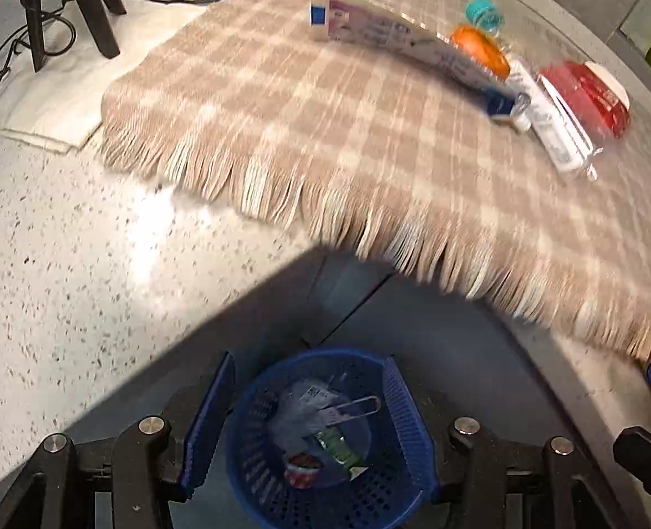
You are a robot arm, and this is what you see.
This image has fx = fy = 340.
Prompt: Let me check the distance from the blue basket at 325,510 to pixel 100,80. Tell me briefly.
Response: The blue basket at 325,510 and pixel 100,80 sit about 56.0 centimeters from each other.

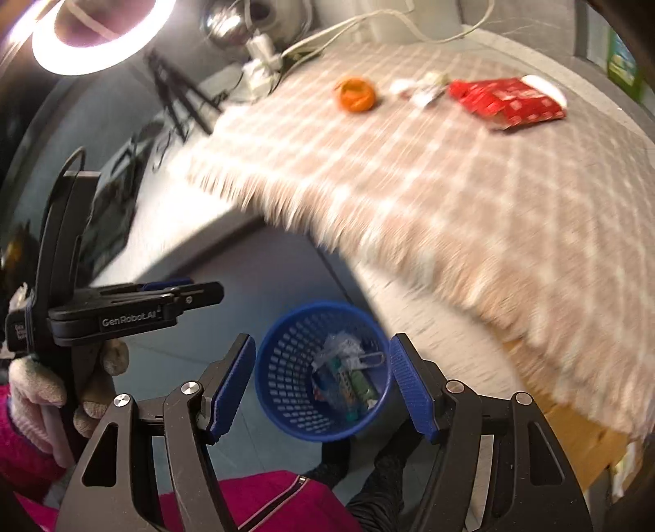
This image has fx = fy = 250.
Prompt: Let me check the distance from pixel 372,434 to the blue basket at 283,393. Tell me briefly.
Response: Pixel 372,434 and the blue basket at 283,393 sit about 52.4 centimeters from each other.

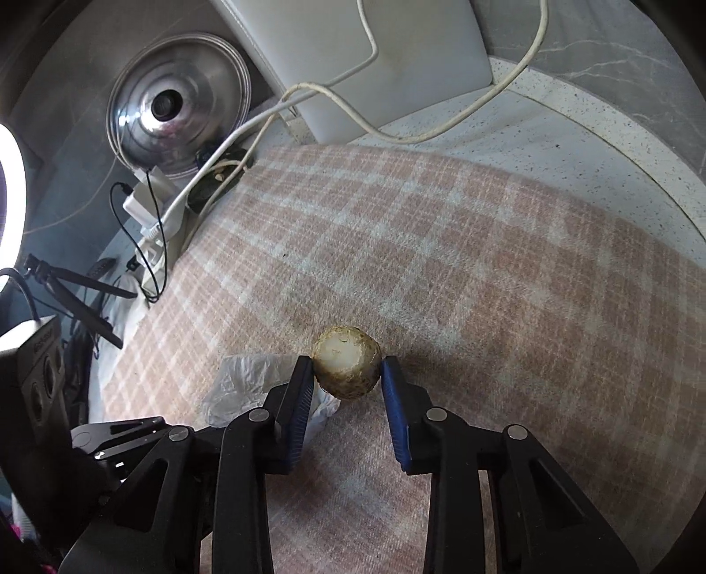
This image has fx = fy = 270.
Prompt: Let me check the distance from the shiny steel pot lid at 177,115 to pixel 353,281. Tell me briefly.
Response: The shiny steel pot lid at 177,115 and pixel 353,281 sit about 45.1 centimeters from each other.

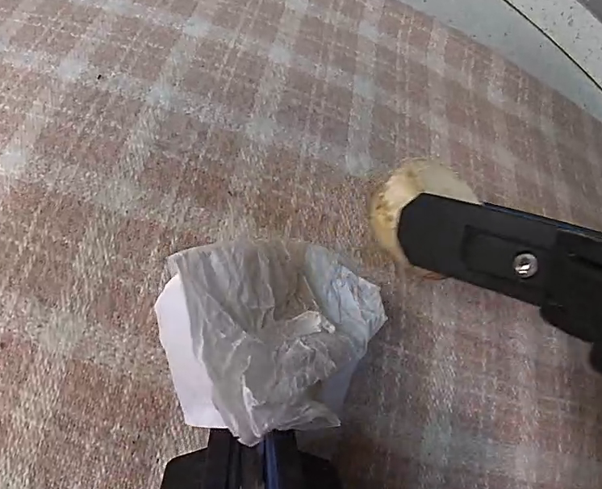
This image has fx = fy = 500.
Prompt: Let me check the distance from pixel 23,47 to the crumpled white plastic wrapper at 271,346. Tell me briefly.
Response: Pixel 23,47 and the crumpled white plastic wrapper at 271,346 sit about 15.8 centimeters from each other.

